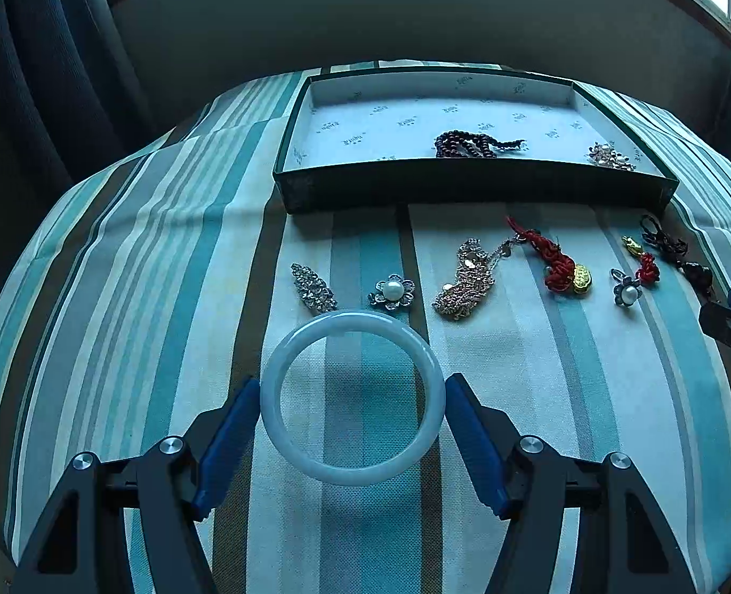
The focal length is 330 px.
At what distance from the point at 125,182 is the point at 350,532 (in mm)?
406

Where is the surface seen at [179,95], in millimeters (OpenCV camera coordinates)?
(-493, -548, 655)

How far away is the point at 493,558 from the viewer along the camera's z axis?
95mm

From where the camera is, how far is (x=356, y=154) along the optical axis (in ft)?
0.826

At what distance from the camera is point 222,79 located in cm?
64.5

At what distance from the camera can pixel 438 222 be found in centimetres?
20.1

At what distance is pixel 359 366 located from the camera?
15.2 cm

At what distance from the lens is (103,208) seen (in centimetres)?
27.1

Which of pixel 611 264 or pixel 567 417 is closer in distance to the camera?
pixel 567 417

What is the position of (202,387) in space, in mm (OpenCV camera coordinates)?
(-84, 47, 151)

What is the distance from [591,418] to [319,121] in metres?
0.333

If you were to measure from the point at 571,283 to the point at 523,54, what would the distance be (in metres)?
0.806

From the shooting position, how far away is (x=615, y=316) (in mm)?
151

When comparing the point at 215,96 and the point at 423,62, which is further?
the point at 215,96

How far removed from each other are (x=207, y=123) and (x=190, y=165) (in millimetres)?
175

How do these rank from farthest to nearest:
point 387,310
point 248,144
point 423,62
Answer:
point 423,62 > point 248,144 > point 387,310

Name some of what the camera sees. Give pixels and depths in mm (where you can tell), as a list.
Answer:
- crystal clip [313,287]: 173 mm
- pale jade bangle [353,399]
- dark green tray [460,191]: 201 mm
- pearl flower brooch [392,292]: 167 mm

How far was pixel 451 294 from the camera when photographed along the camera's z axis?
163mm
